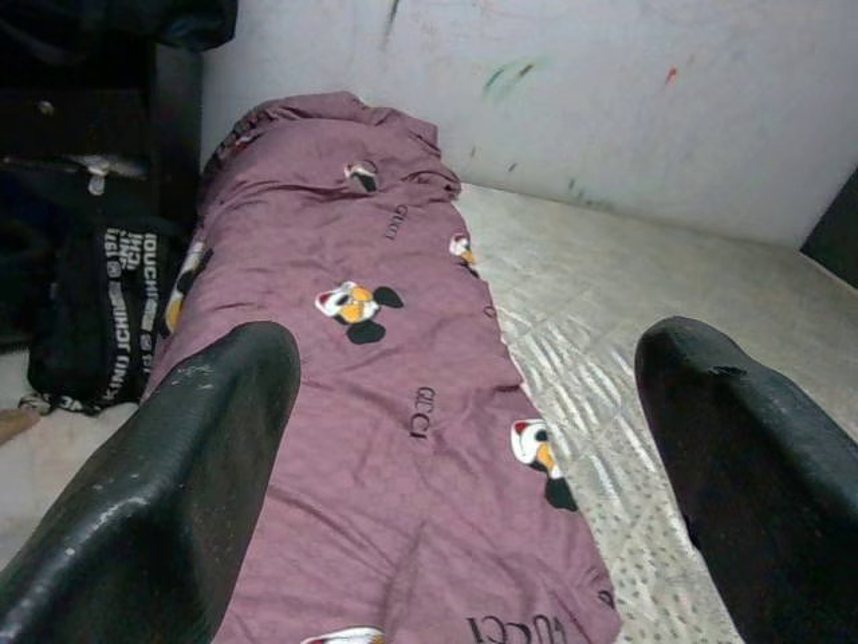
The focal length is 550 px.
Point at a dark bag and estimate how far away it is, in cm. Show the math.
Position in the image: (117, 267)
Opposite edges: (75, 409), (130, 219)
Span in the image = sqrt((130 - 75)^2 + (409 - 219)^2) = 198 px
Physical span: about 36.8 cm
Depth = focal length * physical span / span in the image = 550 * 36.8 / 198 = 102.2 cm
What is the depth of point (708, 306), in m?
1.17
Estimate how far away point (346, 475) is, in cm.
54.0
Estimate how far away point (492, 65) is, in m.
1.28
